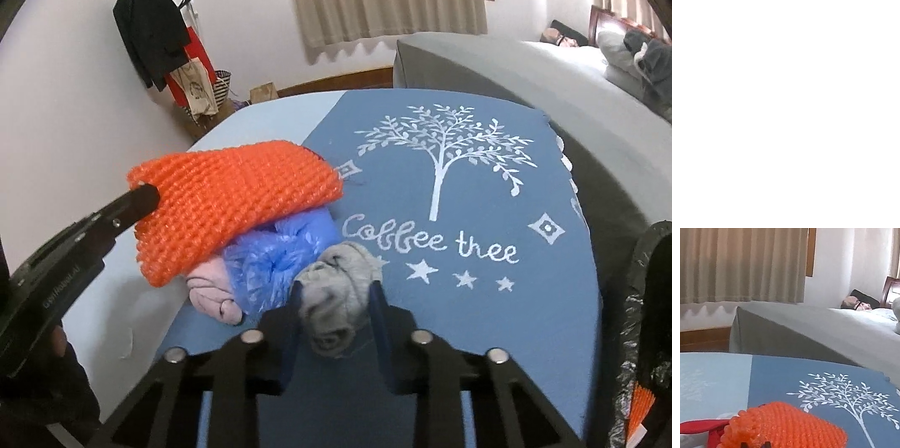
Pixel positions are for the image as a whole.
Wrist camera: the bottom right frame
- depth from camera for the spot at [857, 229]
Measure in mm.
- I'd estimate 2877 millimeters.
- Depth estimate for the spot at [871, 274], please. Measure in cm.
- The camera is 296.7 centimeters from the spot at [871, 274].
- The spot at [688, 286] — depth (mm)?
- Roughly 1782 millimeters from the viewpoint.
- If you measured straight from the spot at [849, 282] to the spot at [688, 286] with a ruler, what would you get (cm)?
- Roughly 223.1 centimeters in a straight line.
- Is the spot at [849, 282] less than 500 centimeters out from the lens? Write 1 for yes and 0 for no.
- 1
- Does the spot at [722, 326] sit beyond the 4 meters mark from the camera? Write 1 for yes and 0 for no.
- 0
